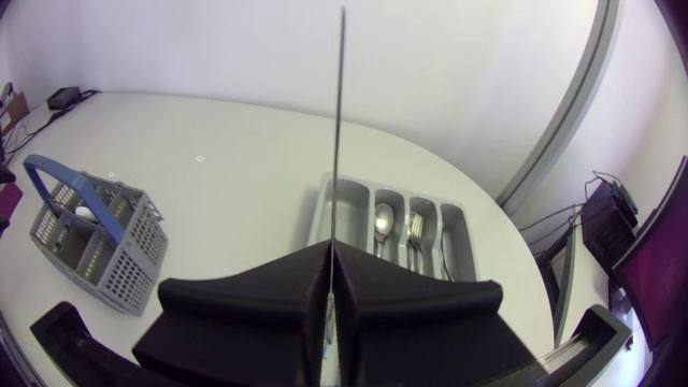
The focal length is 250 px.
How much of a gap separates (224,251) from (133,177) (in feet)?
0.943

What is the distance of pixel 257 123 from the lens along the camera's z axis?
60.3 cm

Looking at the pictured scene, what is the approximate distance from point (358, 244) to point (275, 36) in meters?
0.538

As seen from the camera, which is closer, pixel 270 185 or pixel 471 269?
pixel 471 269

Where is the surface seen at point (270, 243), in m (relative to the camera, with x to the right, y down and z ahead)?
(-0.102, 0.099, 0.374)

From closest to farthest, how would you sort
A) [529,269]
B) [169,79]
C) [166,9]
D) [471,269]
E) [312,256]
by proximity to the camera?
[312,256] → [471,269] → [529,269] → [166,9] → [169,79]

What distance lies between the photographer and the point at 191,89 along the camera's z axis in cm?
64.9

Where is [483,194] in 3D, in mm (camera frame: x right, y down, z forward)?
(403, 34, 574)

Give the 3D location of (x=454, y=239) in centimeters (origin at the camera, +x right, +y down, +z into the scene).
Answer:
(23.0, 11.1, 42.1)

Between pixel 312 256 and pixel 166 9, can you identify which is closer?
pixel 312 256

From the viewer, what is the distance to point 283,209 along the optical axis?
42.7cm

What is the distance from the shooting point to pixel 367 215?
1.279ft

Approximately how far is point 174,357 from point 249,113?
67.3 cm

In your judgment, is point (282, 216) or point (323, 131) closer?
point (282, 216)

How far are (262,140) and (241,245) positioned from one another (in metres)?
0.281

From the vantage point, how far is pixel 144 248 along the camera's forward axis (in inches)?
9.89

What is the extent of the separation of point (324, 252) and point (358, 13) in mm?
594

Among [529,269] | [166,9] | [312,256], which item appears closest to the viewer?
[312,256]

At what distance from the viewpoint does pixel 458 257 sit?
1.278 feet

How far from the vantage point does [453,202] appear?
0.435m

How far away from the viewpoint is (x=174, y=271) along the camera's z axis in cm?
29.8

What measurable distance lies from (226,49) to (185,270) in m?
0.571

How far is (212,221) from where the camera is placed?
0.376 meters
